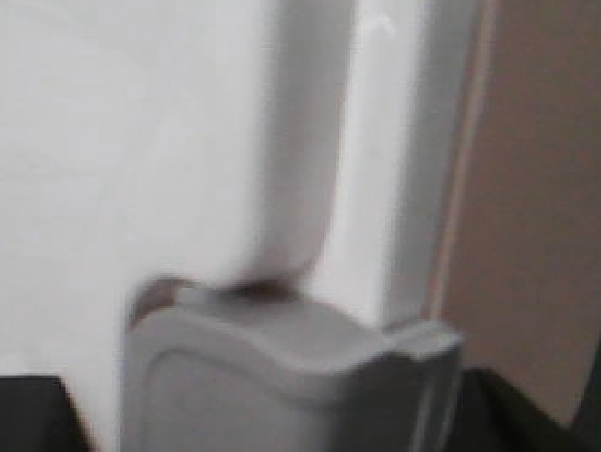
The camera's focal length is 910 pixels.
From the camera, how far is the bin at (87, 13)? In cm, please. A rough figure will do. roughly 9 centimetres
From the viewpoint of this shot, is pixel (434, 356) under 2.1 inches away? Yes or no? no
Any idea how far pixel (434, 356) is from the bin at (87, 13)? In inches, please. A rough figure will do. roughly 2 inches
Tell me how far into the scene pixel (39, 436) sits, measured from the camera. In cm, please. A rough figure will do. roughly 9 centimetres
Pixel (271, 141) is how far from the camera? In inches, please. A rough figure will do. roughly 3 inches
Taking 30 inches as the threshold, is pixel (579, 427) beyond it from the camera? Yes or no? no
